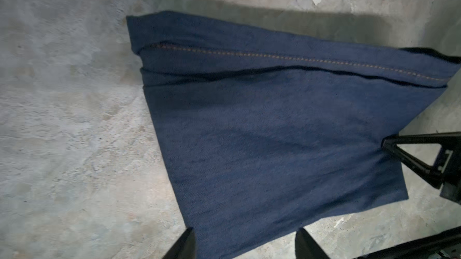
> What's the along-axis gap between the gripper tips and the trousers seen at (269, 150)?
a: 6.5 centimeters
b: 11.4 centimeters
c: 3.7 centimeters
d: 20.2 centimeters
b
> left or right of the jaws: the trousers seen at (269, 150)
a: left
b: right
b
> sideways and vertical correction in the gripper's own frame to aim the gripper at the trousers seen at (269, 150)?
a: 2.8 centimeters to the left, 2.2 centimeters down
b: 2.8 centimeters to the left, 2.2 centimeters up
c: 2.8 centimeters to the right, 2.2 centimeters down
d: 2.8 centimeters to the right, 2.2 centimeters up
c
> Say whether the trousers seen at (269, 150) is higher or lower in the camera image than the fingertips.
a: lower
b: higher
b
